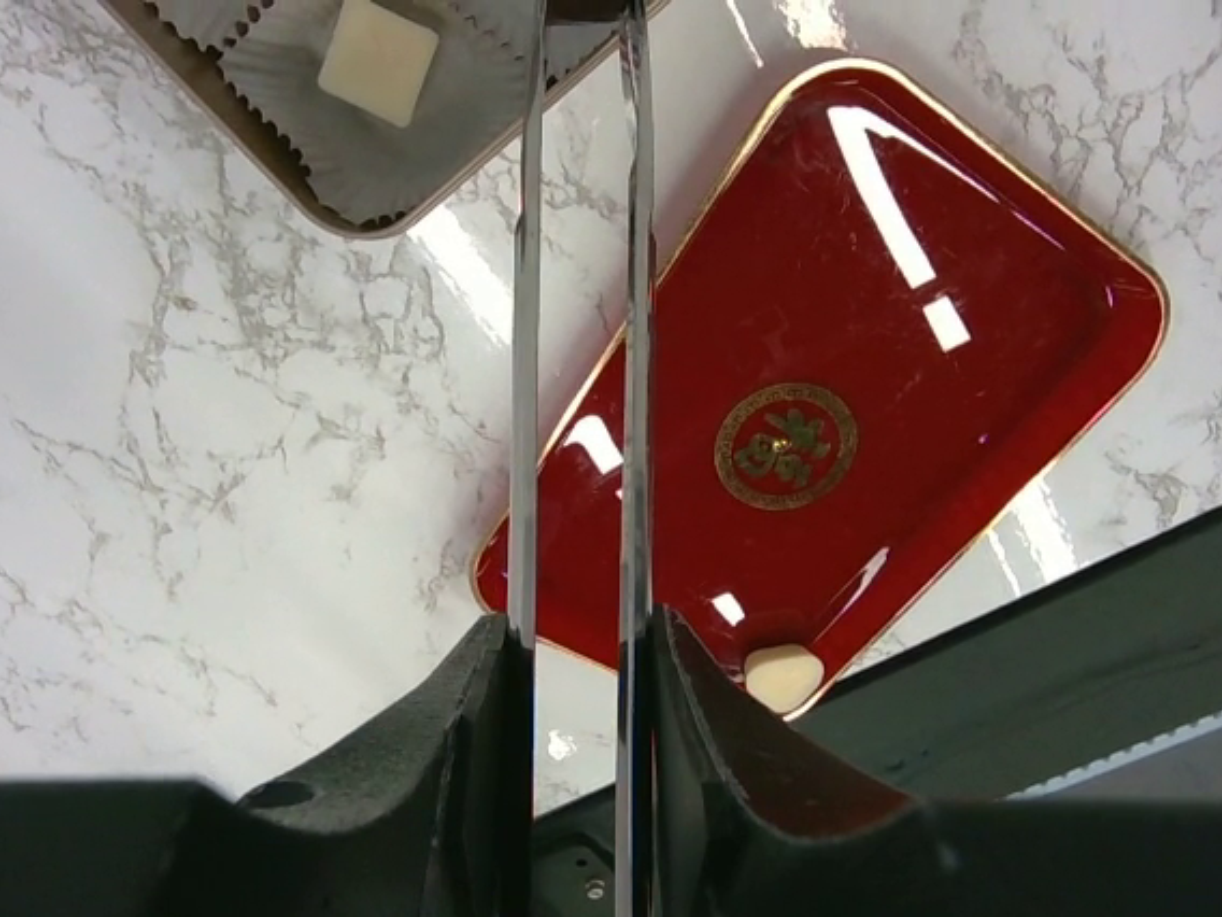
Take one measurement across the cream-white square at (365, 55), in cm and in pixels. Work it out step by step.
Real span ≈ 2.6 cm
Edges: (332, 40), (422, 81)
Span in pixels = √((422 − 332)² + (81 − 40)²) = 99 px
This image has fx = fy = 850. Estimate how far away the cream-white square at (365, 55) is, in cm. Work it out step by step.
Depth = focal length × real span / span in pixels = 850 × 2.6 / 99 = 22.3 cm
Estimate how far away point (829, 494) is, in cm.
33.9
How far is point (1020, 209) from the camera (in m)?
0.28
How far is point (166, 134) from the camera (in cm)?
26.5
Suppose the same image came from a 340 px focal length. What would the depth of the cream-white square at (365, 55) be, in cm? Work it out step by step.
Depth = focal length × real span / span in pixels = 340 × 2.6 / 99 = 8.9 cm
